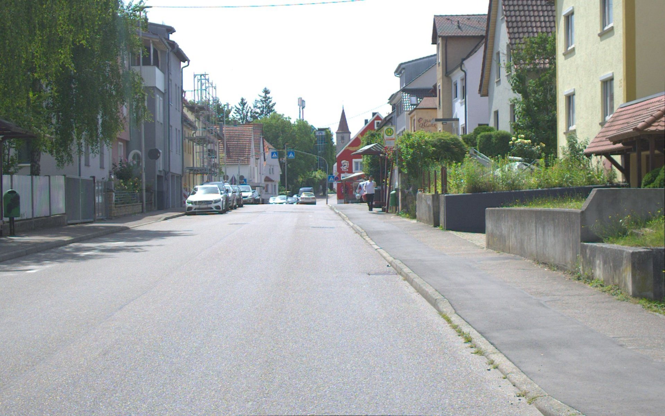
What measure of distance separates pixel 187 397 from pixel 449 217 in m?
26.5

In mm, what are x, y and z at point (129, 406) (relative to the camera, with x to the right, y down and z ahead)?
(-1326, 1329, 7830)

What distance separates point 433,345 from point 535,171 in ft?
71.7

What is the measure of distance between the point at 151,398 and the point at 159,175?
56.9 metres

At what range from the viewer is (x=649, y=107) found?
29.6 m

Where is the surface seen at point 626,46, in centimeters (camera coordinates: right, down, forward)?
(885, -466, 3546)

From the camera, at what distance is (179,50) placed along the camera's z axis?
68572 mm

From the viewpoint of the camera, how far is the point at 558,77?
48.2 metres

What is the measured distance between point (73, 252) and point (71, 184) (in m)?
15.5

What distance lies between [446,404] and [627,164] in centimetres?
2900

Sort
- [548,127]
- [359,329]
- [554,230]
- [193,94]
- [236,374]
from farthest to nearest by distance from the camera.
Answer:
[193,94]
[548,127]
[554,230]
[359,329]
[236,374]

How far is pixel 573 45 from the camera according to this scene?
1668 inches

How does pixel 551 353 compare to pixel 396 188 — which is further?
pixel 396 188

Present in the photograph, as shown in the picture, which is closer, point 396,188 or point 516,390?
point 516,390

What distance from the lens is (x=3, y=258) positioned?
22.9m

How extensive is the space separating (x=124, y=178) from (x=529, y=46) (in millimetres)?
17469

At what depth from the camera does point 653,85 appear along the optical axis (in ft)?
113

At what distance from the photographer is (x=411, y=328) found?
11996 mm

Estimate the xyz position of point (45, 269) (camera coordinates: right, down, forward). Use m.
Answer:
(-4.88, 1.11, 20.33)

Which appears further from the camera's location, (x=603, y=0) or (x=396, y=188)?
(x=396, y=188)

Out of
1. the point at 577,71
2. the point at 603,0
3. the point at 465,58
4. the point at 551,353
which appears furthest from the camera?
the point at 465,58

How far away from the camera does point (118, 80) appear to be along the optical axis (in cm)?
3853

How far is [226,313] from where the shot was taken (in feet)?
43.0
